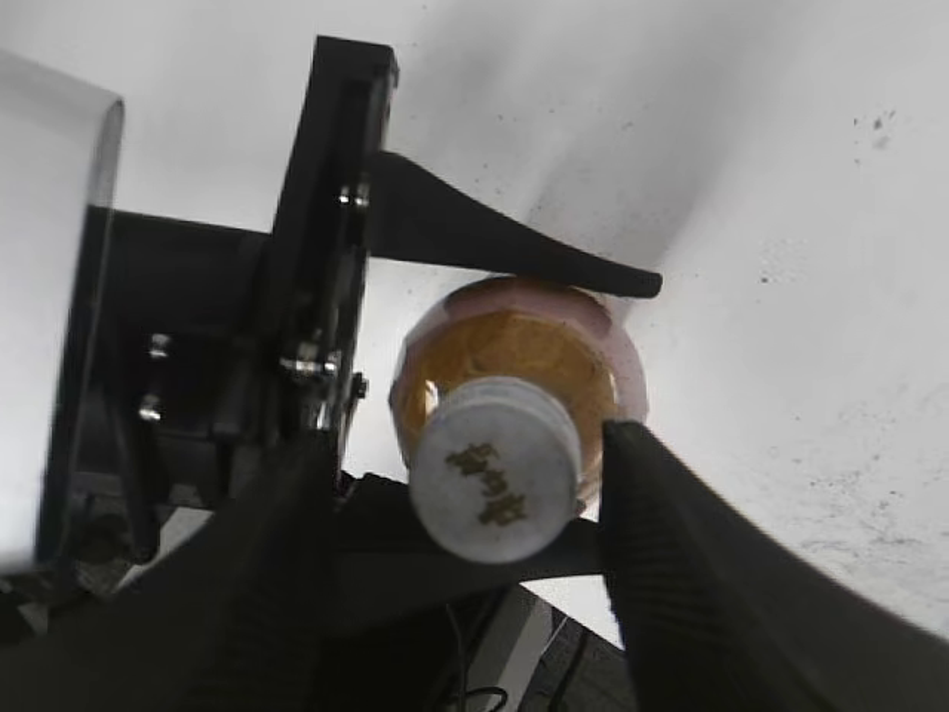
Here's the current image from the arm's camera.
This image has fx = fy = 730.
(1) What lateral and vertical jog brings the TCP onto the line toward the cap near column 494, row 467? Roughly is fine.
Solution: 4 mm to the right / 1 mm up
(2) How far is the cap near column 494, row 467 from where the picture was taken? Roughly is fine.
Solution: around 123 mm
